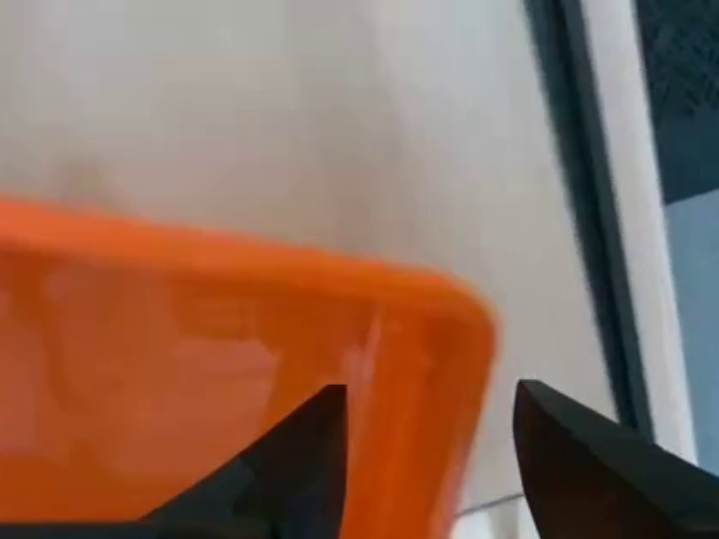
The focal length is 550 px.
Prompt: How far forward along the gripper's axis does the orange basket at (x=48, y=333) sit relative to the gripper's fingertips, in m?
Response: Around 0.053 m

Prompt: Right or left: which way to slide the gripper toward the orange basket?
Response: Left

